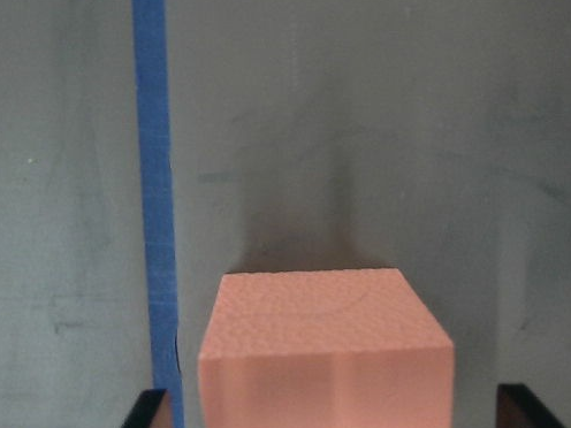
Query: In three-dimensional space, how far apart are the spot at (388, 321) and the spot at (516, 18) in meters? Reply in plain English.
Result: 0.103 meters or so.
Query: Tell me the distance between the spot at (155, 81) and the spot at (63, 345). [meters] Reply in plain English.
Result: 0.096 meters or so.
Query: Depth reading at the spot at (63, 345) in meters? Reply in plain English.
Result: It's about 0.185 meters away.
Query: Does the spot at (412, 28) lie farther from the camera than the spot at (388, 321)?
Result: Yes
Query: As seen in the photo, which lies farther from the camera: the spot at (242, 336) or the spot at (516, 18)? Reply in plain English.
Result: That's the spot at (516, 18).
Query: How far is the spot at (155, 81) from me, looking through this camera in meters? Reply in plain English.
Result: Roughly 0.167 meters.
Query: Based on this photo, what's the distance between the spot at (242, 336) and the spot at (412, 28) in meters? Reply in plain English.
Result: Around 0.106 meters, point to point.
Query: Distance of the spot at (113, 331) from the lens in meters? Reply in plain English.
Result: 0.184 meters from the camera.
